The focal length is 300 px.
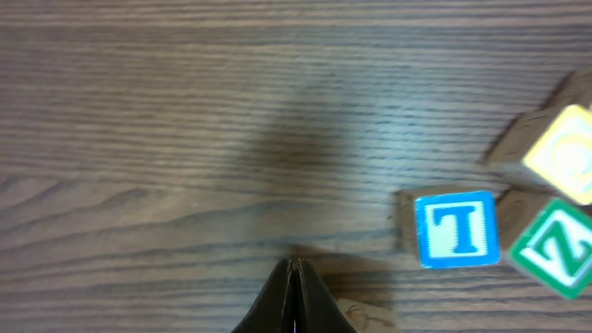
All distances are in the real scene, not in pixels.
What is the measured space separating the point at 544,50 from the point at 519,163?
0.219 feet

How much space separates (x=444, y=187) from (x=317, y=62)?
0.297 feet

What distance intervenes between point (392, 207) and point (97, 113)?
0.567 feet

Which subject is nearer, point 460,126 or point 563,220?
point 563,220

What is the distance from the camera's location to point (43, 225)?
0.177 m

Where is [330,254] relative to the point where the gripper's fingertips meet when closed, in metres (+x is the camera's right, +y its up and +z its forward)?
(0.020, -0.012, 0.062)

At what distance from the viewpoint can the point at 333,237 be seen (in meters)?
0.156

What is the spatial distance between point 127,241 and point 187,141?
0.067 metres

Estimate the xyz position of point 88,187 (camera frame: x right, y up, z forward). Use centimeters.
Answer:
(-11.9, -1.3, 17.3)

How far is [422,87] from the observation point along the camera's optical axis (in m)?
0.151

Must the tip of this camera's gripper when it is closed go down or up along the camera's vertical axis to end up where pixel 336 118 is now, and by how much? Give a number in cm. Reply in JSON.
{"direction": "up", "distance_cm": 5.9}

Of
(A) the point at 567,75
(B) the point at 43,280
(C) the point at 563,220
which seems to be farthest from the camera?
(B) the point at 43,280

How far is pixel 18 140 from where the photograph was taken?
0.178m

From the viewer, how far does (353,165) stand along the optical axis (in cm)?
15.5

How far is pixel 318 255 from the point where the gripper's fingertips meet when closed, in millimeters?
65

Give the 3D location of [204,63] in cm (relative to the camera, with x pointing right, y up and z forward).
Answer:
(-4.8, 5.6, 16.4)

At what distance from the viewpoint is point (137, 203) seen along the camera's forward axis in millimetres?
169

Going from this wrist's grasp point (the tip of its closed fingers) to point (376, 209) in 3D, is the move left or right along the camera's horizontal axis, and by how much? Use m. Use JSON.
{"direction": "right", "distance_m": 0.043}

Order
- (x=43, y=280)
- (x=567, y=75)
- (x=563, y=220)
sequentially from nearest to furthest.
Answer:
(x=563, y=220) → (x=567, y=75) → (x=43, y=280)

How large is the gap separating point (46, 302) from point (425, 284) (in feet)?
0.709

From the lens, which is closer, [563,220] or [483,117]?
[563,220]

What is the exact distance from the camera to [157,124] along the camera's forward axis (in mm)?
168

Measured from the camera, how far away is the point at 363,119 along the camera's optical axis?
15.4cm

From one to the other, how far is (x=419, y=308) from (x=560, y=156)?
93mm

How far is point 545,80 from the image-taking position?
0.144 meters

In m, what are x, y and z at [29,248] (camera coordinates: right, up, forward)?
(-0.158, -0.050, 0.178)

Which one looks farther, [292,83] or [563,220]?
[292,83]
